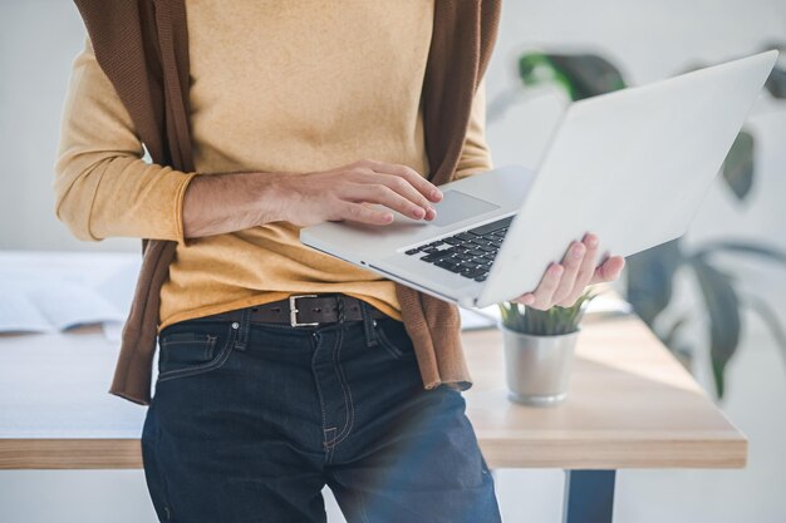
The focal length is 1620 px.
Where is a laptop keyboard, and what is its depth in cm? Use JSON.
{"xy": [466, 250], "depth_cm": 155.2}
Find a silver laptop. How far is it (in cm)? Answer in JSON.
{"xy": [568, 195], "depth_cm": 141.8}
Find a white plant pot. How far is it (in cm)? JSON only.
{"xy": [538, 366], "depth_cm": 185.3}
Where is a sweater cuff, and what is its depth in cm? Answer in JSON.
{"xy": [180, 210], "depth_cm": 164.4}
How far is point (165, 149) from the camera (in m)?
1.734
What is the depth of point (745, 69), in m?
1.519
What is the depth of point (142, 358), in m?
1.731
